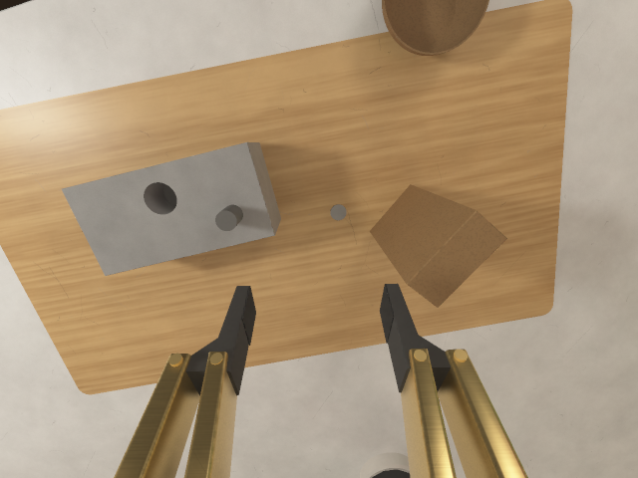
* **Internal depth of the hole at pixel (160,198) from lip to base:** 3.8 centimetres
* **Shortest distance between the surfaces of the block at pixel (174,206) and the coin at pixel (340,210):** 5.7 centimetres
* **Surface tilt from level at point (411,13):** 0 deg
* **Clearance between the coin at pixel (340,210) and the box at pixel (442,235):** 3.4 centimetres
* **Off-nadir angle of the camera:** 18 deg
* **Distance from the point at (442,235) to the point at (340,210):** 14.2 centimetres
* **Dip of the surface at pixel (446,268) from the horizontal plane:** 0 deg
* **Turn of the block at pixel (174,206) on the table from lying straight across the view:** 13 deg
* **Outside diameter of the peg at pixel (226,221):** 1.8 centimetres
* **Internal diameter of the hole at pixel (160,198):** 2.9 centimetres
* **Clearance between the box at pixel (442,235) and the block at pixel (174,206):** 10.4 centimetres
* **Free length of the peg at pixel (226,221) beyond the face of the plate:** 2.5 centimetres
